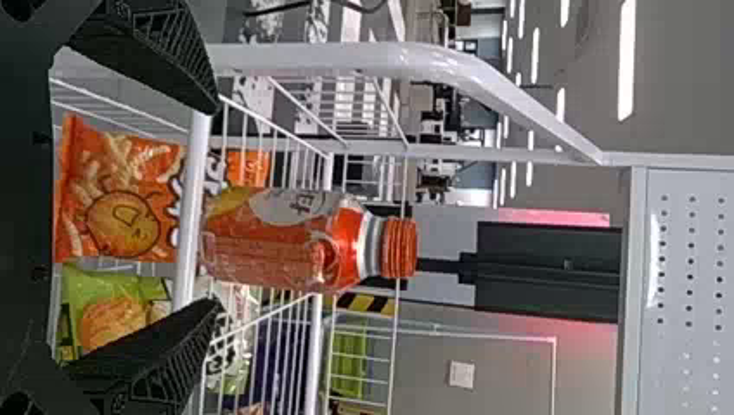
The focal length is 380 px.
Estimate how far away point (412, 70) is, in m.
0.204
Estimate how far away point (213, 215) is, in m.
0.230
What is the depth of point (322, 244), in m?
0.213
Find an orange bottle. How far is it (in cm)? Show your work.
Pixel: (291, 239)
Opposite edges: (204, 233), (416, 249)
Apparent size = sqrt((416 - 204)^2 + (249 - 233)^2) = 213 px
Actual size: about 13.0 cm
Depth = focal length * actual size / apparent size = 380 * 13.0 / 213 = 23.2 cm
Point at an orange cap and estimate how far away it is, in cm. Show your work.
Pixel: (400, 229)
Opposite edges: (399, 220), (399, 277)
Apparent size = 277 - 220 = 57 px
Actual size: about 3.4 cm
Depth = focal length * actual size / apparent size = 380 * 3.4 / 57 = 22.7 cm
